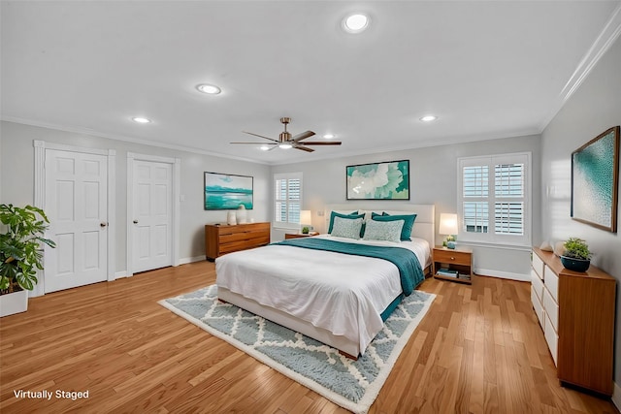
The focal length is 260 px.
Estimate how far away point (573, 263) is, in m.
1.848
